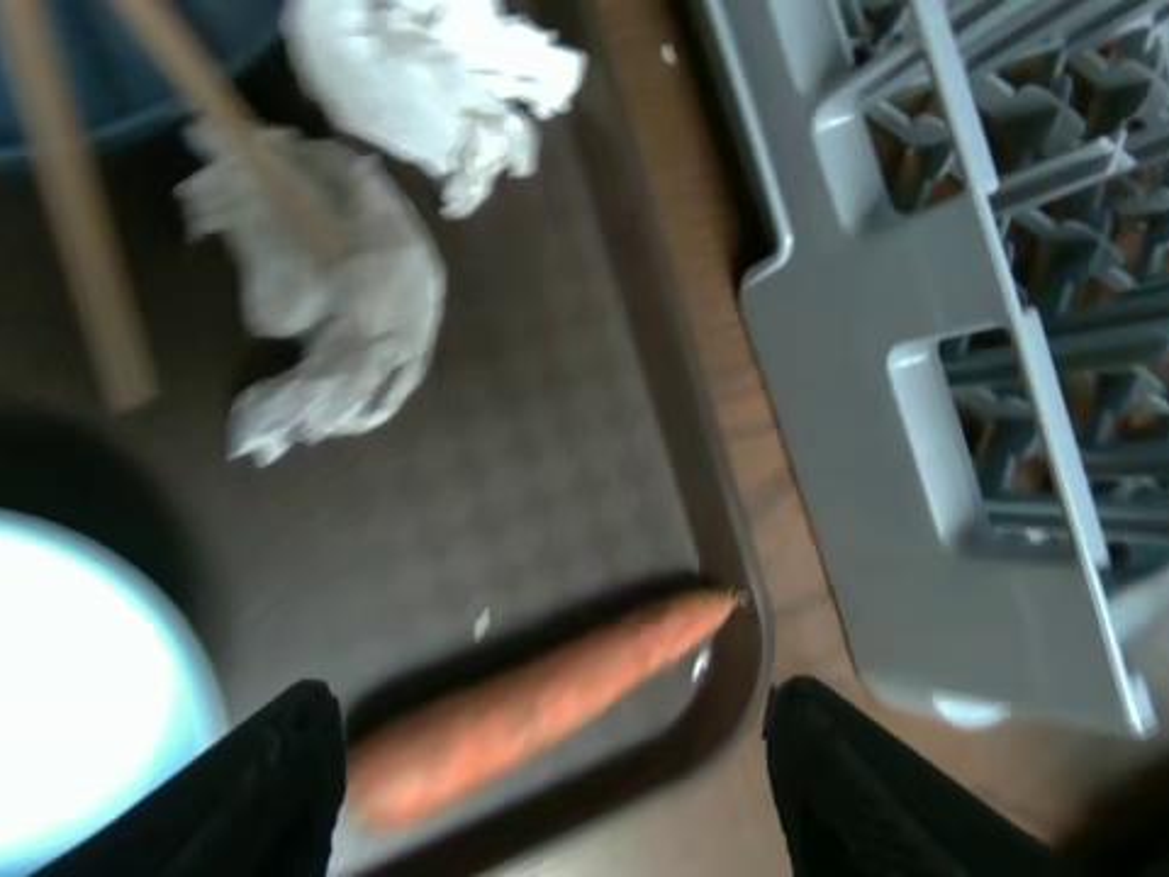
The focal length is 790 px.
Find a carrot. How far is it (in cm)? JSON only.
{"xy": [485, 729], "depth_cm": 21.7}
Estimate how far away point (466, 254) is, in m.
0.247
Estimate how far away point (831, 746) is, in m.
0.075
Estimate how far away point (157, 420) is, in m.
0.218
